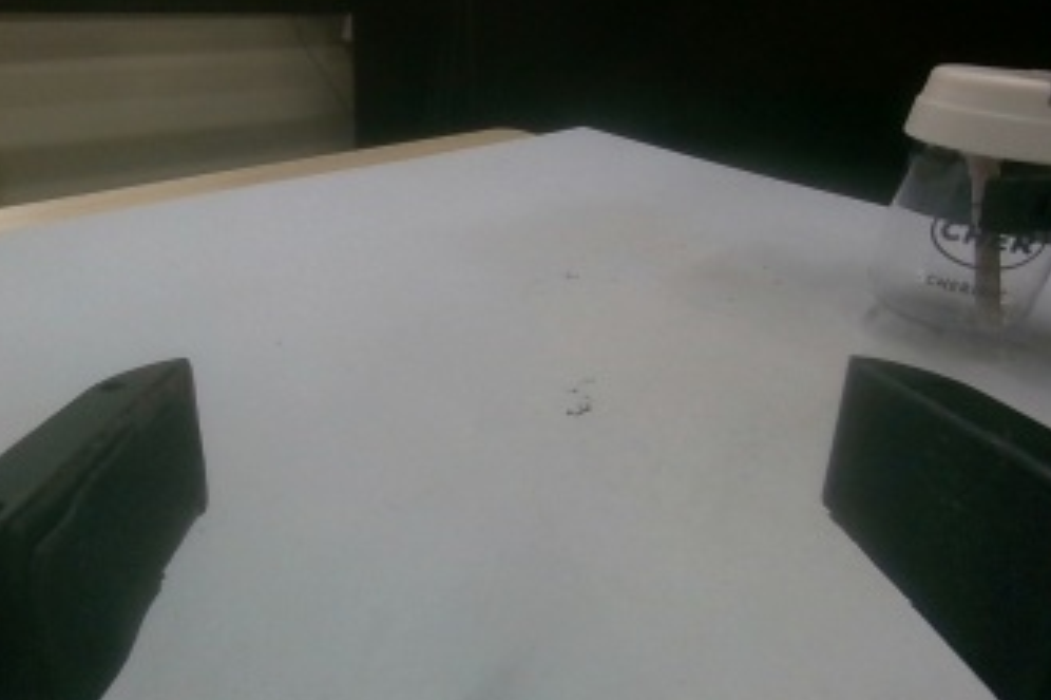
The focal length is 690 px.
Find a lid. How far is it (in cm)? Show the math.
Pixel: (1030, 115)
Endpoints: (1010, 161), (1017, 72)
Size in pixels = √((1017 − 1010)² + (161 − 72)²) = 89 px
Actual size ≈ 3.5 cm
Depth = focal length × actual size ÷ size in pixels = 690 × 3.5 ÷ 89 = 27.1 cm
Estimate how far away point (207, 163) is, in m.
1.686
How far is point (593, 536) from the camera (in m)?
0.213
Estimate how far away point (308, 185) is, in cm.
48.8
